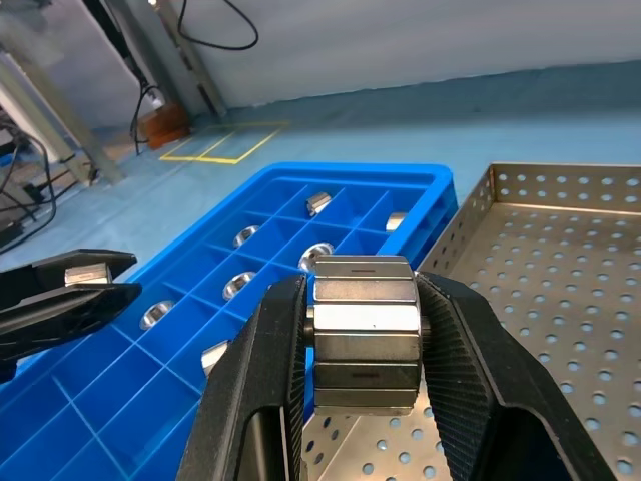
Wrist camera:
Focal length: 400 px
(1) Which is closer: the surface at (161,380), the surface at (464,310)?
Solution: the surface at (464,310)
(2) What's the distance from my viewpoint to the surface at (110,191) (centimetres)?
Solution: about 79.1 centimetres
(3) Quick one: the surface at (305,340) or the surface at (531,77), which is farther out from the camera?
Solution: the surface at (531,77)
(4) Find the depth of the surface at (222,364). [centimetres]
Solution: about 6.8 centimetres
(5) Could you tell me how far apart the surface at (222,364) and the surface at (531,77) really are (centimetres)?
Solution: about 58.6 centimetres
